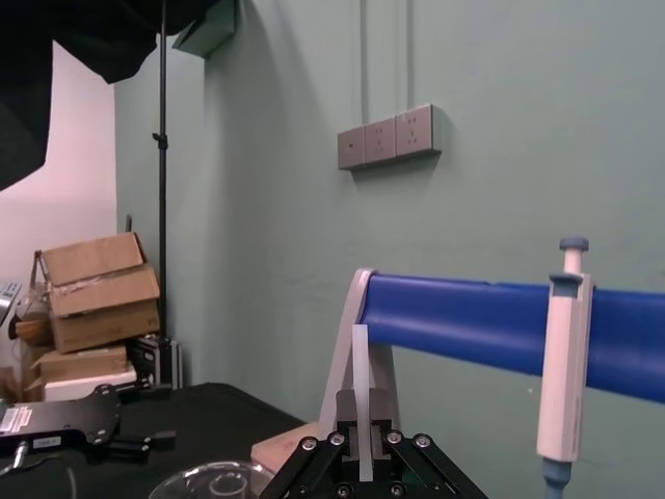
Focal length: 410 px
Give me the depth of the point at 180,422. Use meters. Approx. 0.685 metres
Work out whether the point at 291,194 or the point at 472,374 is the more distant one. The point at 291,194
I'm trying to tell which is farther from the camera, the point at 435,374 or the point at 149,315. The point at 149,315
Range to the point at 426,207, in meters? Approx. 0.840 metres
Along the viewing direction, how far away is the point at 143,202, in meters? Approx. 2.160 metres
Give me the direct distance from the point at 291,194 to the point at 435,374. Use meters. Approx. 0.641 metres
